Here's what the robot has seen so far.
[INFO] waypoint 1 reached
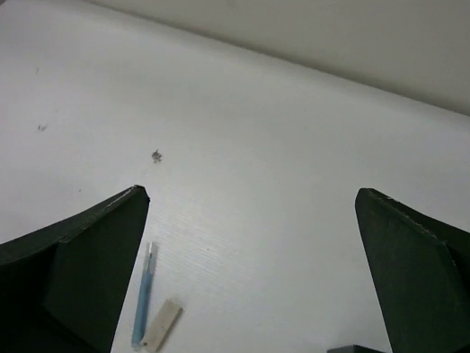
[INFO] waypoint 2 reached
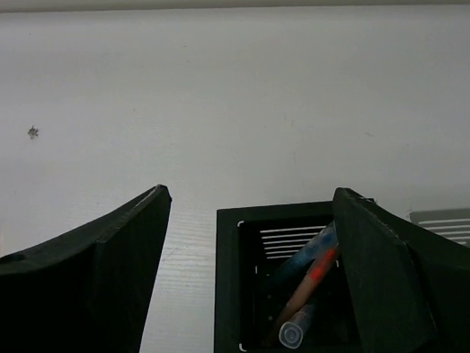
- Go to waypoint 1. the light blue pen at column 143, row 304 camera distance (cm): 41.4
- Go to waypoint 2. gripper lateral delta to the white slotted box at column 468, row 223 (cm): 15.2 right
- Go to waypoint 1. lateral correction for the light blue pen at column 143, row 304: left
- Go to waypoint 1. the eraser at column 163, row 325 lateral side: left
